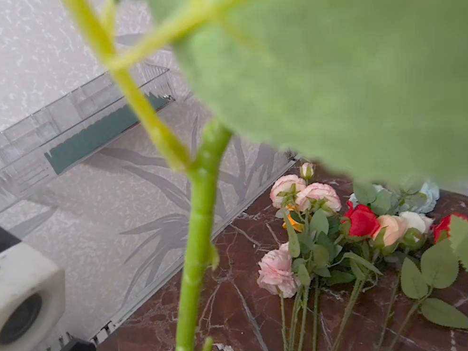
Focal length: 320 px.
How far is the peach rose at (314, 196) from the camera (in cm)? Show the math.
Real size: about 7.3 cm
Edges: (297, 196), (338, 197)
Size in the image = sqrt((338 - 297)^2 + (197 - 196)^2) = 41 px
Depth = focal length * real size / size in the image = 320 * 7.3 / 41 = 57.0 cm
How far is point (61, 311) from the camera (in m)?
0.120
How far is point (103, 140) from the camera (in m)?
0.533
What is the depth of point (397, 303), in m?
0.476
